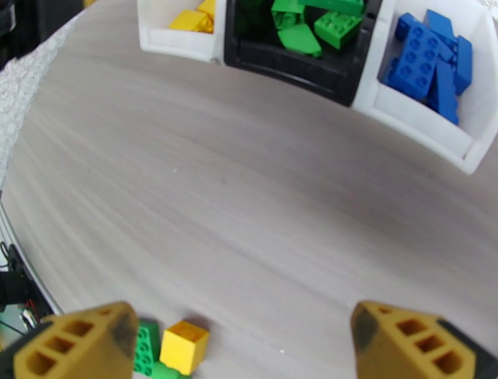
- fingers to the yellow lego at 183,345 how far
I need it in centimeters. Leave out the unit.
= 14.2
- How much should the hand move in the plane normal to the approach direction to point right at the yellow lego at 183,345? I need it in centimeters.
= left by 5.6 and down by 12.0
